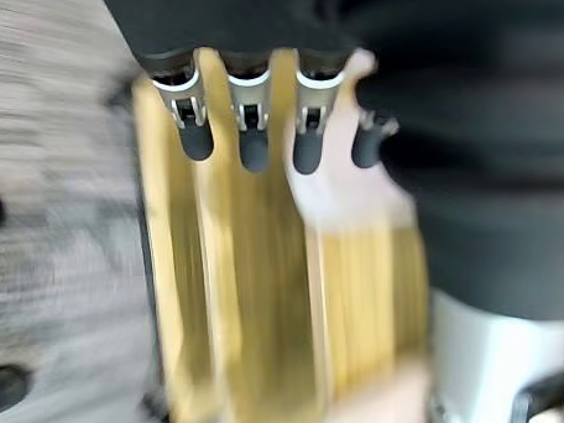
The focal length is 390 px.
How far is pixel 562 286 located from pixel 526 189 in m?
0.058

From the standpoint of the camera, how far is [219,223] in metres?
0.429

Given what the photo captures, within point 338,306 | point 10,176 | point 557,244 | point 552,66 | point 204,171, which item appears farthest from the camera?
point 10,176

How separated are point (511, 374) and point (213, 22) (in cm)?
16.1

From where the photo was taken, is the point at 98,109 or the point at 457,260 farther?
the point at 98,109

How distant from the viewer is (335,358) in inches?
11.63

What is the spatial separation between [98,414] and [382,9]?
73.5 centimetres

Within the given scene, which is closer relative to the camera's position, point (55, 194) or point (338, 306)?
point (338, 306)

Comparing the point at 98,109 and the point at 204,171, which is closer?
the point at 204,171

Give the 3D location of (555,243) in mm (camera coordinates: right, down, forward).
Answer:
(70, 8, 94)

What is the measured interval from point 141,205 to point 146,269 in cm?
10.6

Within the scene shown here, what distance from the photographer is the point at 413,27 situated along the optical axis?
2.52 inches

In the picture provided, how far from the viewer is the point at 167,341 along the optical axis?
607 mm

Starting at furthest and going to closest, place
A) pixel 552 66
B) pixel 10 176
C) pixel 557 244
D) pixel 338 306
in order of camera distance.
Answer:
pixel 10 176, pixel 338 306, pixel 557 244, pixel 552 66

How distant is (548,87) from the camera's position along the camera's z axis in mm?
59

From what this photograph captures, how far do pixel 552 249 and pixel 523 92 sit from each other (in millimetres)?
55

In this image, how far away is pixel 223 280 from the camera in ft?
1.405

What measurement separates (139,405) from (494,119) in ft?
2.433

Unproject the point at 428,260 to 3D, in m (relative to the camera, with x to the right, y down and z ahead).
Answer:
(0.050, 0.017, 0.129)

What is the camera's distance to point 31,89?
57.6 cm

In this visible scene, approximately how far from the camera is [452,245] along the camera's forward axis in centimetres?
11.0

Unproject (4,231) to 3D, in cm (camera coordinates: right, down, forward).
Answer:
(-38.1, 2.9, 56.3)

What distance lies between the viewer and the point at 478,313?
128mm
